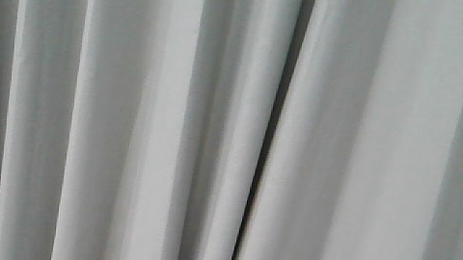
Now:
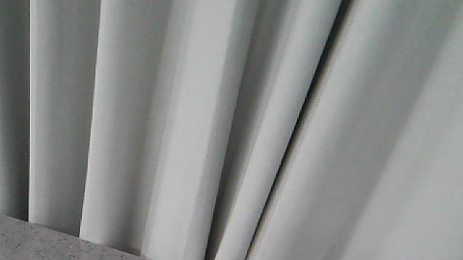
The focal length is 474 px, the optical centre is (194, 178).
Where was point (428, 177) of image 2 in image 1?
out of view
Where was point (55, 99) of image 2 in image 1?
[16, 245]
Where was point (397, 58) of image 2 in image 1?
[305, 200]
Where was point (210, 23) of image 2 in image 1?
[155, 177]
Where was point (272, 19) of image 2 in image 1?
[205, 172]
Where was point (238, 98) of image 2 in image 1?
[181, 236]
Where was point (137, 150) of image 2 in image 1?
out of view
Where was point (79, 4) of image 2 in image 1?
[44, 164]
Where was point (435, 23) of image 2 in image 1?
[329, 173]
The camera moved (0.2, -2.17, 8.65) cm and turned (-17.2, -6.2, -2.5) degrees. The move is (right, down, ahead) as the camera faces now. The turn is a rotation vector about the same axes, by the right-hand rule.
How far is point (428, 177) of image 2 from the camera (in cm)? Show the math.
In image 1: out of view, so can't triangulate
Depth by eye: about 54.8 cm
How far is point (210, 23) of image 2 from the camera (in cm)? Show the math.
In image 1: (155, 177)
Lens distortion: small
Without the rotation = (155, 177) rotated by (17.2, 6.2, 2.5) degrees = (209, 30)
Disparity in y = 30 - 23 = 7 px, too small to triangulate
Depth by eye: about 51.4 cm
